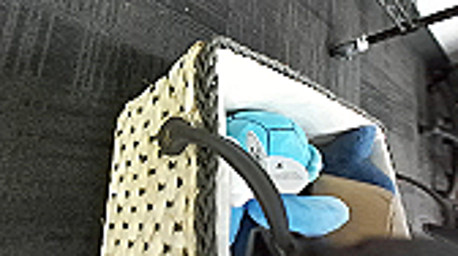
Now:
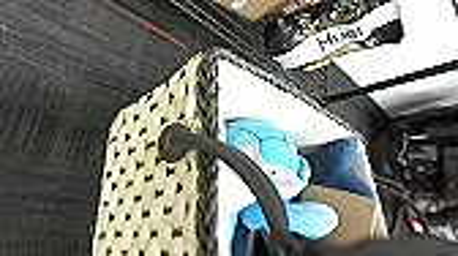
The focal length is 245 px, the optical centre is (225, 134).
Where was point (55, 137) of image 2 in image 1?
[77, 56]
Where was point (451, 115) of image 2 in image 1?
out of view
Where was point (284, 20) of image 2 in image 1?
out of view
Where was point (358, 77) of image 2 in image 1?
[427, 9]
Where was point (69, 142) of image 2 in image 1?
[95, 64]
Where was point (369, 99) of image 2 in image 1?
[432, 40]
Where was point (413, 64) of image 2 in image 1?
out of view
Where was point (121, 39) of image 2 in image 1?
out of view
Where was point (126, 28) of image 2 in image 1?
out of view
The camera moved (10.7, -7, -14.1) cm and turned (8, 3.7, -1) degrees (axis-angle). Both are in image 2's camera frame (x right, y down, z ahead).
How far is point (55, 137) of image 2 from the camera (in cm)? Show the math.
Same point in image 1: (77, 56)
Lens distortion: small
Without the rotation = (77, 56) rotated by (-8, -3.7, 1) degrees = (61, 87)
Disparity in y = 87 - 137 = -50 px
Pixels from centre = 87 - 134 = -47 px
Depth = (focal length * move down - pixels from centre * move ahead) / disparity = (245 * (-7) - (-47) * (-14.1)) / (-50) = (-1715 - 662.7) / (-50) = -2377.7 / (-50) = 47.6 cm
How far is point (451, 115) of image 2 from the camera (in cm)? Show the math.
Same point in image 1: out of view, so can't triangulate
Depth ~ 126.6 cm
